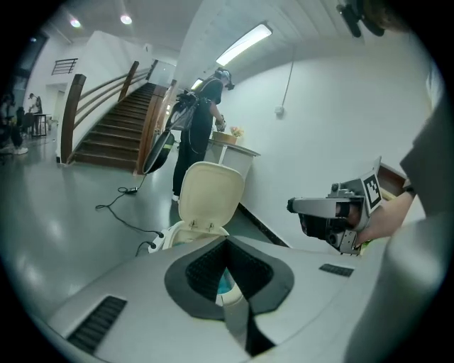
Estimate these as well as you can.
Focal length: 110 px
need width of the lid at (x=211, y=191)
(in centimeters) ~19.6 centimetres
